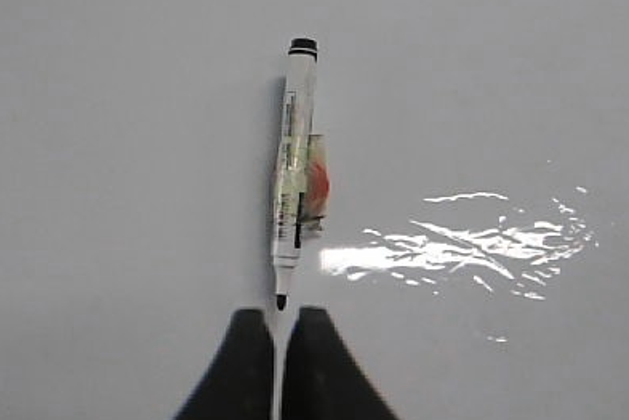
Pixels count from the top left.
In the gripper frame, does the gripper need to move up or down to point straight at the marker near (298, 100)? down
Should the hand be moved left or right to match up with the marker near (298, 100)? right
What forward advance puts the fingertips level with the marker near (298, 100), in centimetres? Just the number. 29.4
